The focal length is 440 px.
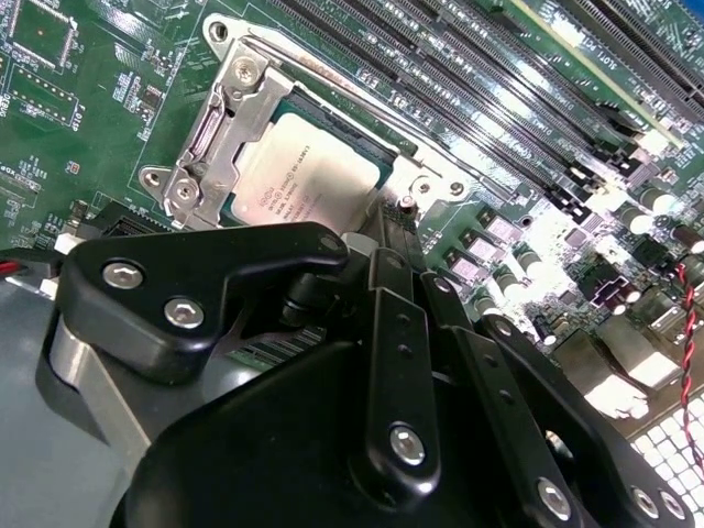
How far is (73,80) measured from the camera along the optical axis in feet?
0.453

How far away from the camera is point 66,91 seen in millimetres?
140

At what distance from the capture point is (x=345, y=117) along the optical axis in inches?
5.58

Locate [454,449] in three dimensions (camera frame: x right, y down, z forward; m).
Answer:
(0.018, 0.033, 0.077)

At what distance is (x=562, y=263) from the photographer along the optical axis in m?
0.176

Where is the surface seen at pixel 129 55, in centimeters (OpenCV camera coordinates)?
(-6.9, -6.4, 13.5)

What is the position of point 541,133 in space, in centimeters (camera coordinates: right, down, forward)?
(6.5, -4.3, 14.7)

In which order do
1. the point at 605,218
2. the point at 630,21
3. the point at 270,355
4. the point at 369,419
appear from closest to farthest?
the point at 369,419 < the point at 630,21 < the point at 605,218 < the point at 270,355

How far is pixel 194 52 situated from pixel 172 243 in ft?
0.259

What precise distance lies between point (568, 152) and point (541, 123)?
15mm

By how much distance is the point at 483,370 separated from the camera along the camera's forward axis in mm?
90

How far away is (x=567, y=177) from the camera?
0.154 m

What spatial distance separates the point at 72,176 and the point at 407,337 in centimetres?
13.7

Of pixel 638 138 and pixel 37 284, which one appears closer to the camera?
pixel 638 138

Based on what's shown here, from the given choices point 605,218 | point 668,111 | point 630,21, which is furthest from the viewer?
point 605,218

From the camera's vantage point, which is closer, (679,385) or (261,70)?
(261,70)

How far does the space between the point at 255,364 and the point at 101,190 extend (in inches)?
3.83

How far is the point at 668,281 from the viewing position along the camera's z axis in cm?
16.0

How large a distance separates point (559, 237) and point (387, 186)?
0.074 metres

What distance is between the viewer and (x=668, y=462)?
163mm

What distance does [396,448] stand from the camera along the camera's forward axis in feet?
0.208

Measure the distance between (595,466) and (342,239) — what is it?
82 millimetres
